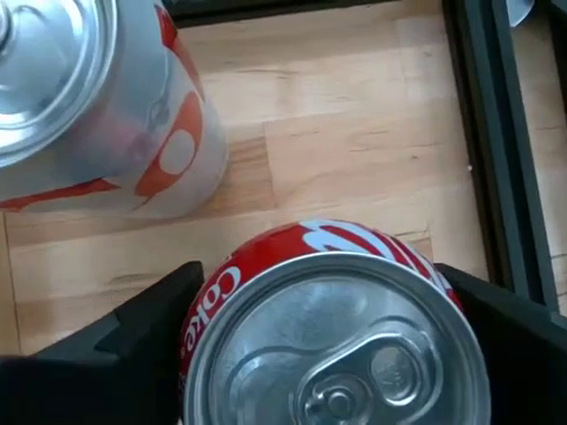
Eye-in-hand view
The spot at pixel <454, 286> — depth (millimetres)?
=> 88 millimetres
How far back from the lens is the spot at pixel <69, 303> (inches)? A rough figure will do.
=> 7 inches
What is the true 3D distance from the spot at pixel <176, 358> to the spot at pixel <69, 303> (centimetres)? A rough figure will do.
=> 14 centimetres
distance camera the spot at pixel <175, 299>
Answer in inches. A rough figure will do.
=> 3 inches
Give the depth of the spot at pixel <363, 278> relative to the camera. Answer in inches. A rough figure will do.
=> 3 inches
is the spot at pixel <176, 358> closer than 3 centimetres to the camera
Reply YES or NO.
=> NO
